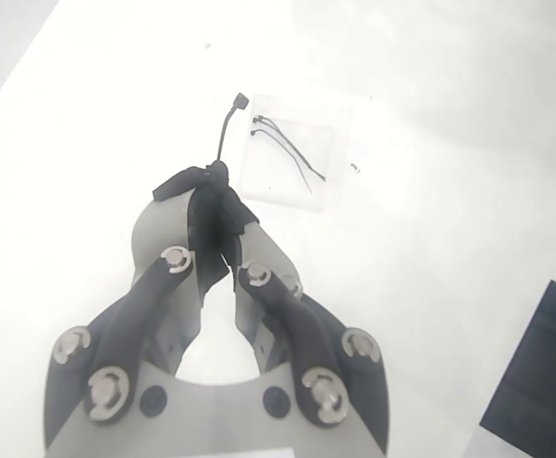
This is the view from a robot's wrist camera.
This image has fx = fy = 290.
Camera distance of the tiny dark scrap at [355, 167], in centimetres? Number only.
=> 31.8
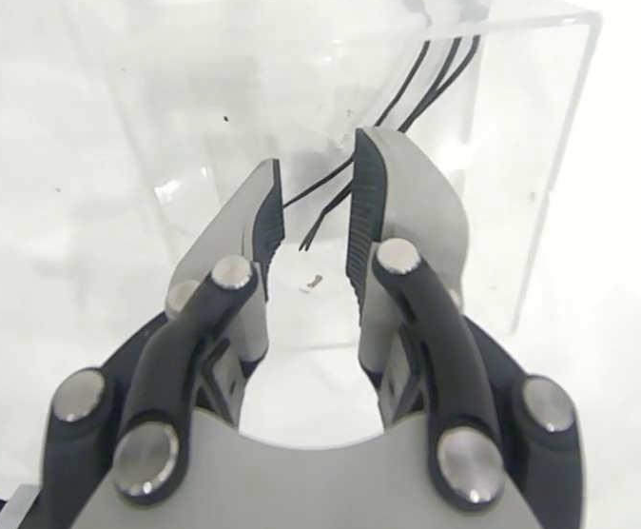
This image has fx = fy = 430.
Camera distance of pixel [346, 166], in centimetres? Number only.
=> 13.9
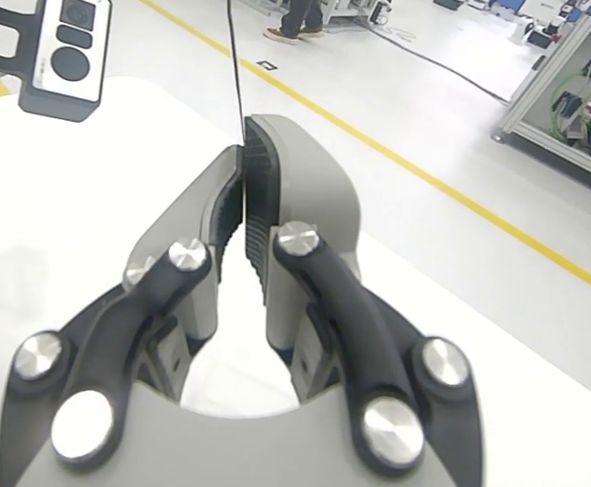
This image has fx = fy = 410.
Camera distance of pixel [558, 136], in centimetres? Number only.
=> 289.6
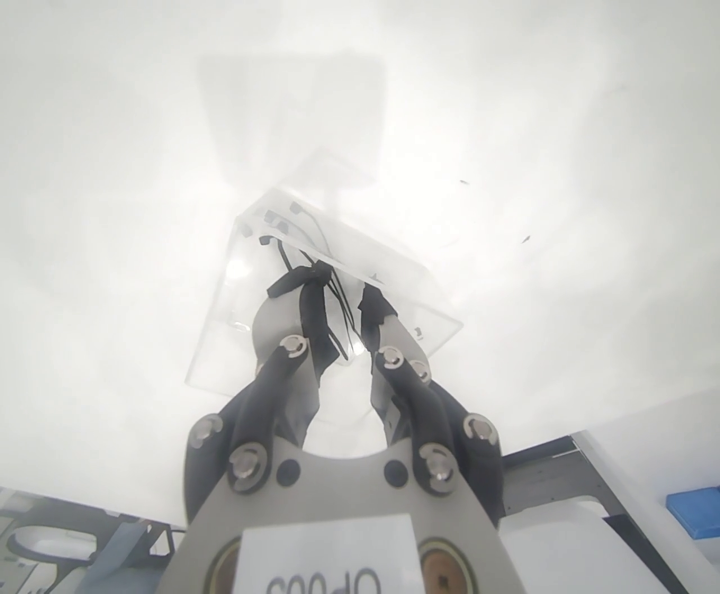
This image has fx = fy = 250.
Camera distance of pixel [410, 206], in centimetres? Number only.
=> 11.9
